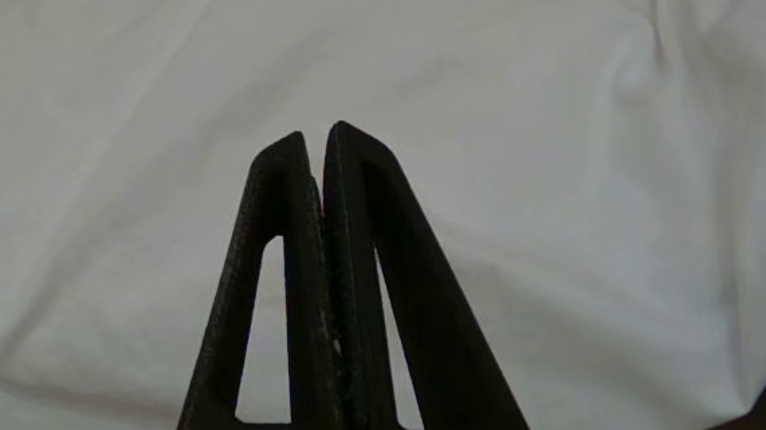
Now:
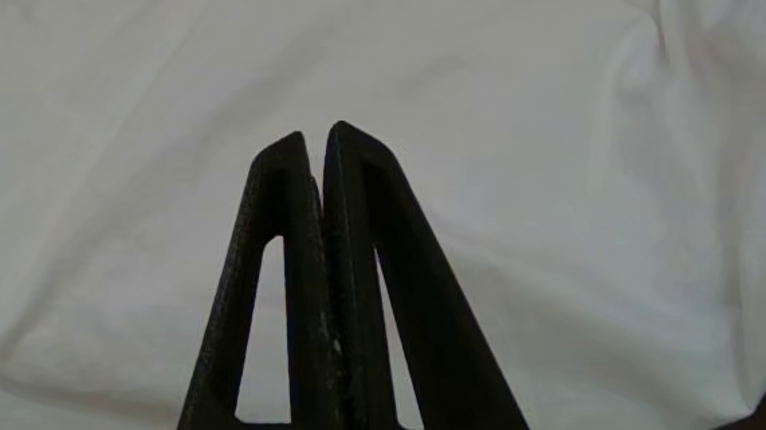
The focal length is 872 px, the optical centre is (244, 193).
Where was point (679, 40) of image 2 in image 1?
[676, 43]
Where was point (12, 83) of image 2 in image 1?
[14, 86]
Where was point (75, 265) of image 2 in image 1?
[76, 266]
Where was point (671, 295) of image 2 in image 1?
[668, 295]
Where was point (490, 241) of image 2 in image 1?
[488, 242]
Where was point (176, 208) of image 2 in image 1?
[176, 209]
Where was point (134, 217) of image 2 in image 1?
[135, 218]
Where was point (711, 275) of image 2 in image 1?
[708, 275]
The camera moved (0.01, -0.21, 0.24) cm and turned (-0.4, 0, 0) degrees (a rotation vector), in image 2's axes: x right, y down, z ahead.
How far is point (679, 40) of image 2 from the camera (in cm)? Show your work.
Same point in image 1: (676, 43)
Lens distortion: small
Corrected for the turn = (676, 43) rotated by (0.4, 0, 0) degrees = (677, 37)
Disparity in y = 37 - 40 = -3 px, too small to triangulate
Estimated depth ≈ 38.9 cm
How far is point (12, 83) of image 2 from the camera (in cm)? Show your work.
Same point in image 1: (14, 86)
Lens distortion: small
Corrected for the turn = (14, 86) rotated by (0.4, 0, 0) degrees = (14, 80)
Disparity in y = 80 - 83 = -3 px, too small to triangulate
Estimated depth ≈ 41.2 cm
